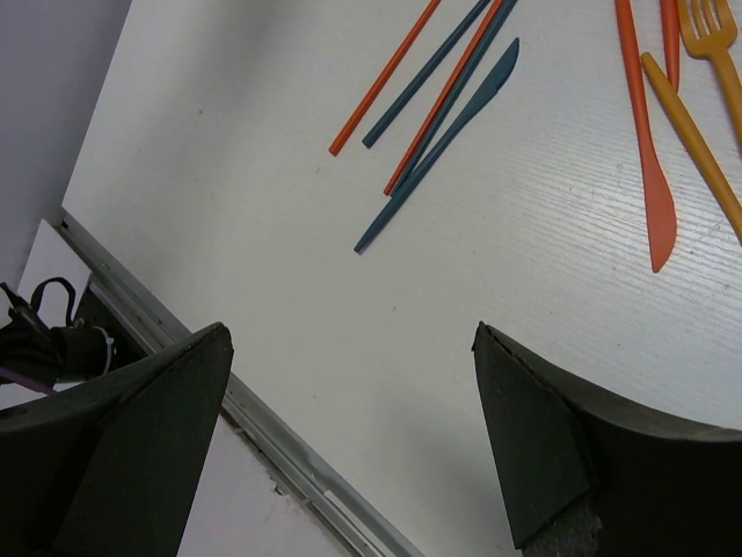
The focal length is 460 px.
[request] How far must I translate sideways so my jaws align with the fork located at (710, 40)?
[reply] right 19.1 cm
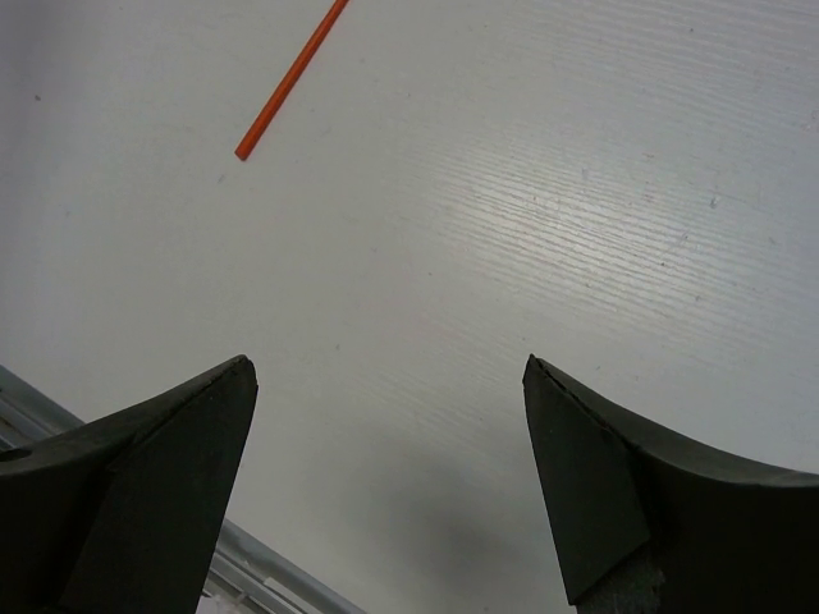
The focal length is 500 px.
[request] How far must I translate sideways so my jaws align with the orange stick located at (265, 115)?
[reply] left 9.0 cm
